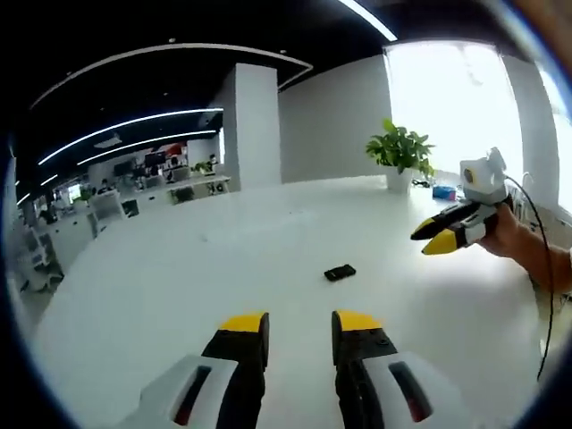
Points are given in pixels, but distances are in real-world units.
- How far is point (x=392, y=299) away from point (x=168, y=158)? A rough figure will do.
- 16 ft.
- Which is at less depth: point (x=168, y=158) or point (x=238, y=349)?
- Point (x=238, y=349).
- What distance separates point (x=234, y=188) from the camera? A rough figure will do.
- 9 ft.
